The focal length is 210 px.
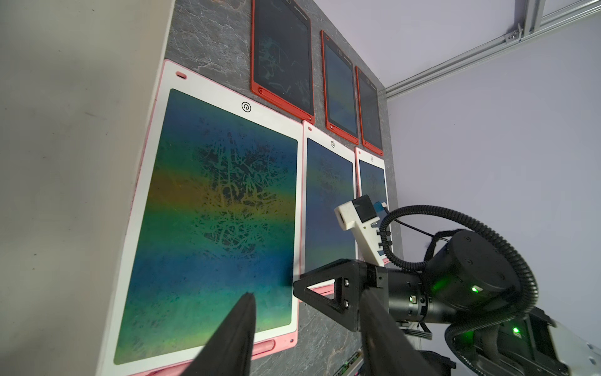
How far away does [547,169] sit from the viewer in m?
0.57

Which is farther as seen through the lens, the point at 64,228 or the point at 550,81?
the point at 550,81

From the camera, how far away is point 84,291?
0.514ft

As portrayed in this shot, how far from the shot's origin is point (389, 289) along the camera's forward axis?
220mm

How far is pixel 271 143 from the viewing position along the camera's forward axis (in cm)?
31.3

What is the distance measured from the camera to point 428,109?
2.496 ft

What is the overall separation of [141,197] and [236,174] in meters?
0.10

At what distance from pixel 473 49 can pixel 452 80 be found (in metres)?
0.09

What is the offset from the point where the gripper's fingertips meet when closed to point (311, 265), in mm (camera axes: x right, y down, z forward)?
(15, 72, 252)

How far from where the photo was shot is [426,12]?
54.4 centimetres

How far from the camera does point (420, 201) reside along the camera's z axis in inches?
29.53

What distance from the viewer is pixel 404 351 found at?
0.204 feet

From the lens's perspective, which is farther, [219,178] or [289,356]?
[289,356]

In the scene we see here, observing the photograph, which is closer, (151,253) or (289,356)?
(151,253)

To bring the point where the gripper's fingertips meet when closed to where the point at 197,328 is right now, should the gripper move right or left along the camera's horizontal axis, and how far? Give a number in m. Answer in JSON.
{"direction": "left", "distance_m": 0.104}

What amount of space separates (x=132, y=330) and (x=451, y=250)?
0.28 metres

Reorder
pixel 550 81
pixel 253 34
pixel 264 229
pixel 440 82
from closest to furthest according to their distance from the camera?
pixel 264 229 < pixel 253 34 < pixel 550 81 < pixel 440 82

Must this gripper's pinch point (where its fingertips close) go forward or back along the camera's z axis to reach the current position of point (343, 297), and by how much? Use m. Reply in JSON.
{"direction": "forward", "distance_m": 0.131}

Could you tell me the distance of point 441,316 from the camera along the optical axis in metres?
0.22

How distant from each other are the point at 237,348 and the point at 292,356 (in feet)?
0.91

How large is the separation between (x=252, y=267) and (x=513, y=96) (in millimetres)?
843

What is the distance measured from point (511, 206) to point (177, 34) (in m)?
0.85

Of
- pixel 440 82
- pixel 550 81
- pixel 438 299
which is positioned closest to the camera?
pixel 438 299

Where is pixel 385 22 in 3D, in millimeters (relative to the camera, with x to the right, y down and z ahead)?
(218, -407, 560)

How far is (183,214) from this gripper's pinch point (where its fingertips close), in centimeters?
16.8

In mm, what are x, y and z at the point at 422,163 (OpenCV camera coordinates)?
(428, -74, 758)

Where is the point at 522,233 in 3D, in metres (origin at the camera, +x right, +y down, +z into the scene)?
(0.611, 0.124, 0.586)
